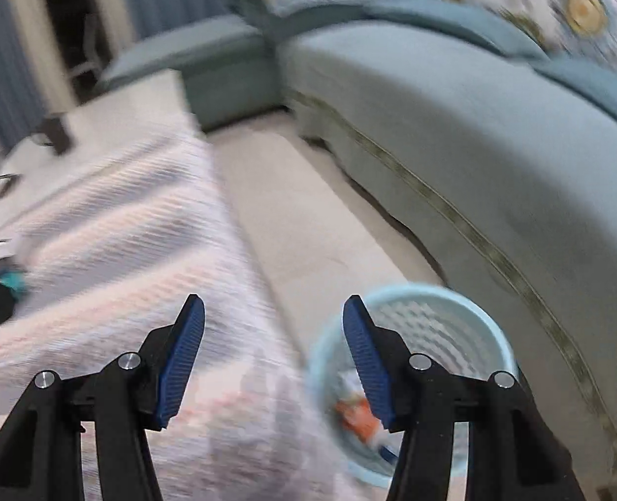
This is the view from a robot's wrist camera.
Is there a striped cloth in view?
Yes, on the left.
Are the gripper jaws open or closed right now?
Open
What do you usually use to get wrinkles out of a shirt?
An iron
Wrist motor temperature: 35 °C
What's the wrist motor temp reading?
35 °C
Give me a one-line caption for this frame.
An open gripper in a living room, between a cloth-covered table and a long sofa.
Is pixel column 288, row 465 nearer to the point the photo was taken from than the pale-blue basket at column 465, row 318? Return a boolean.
True
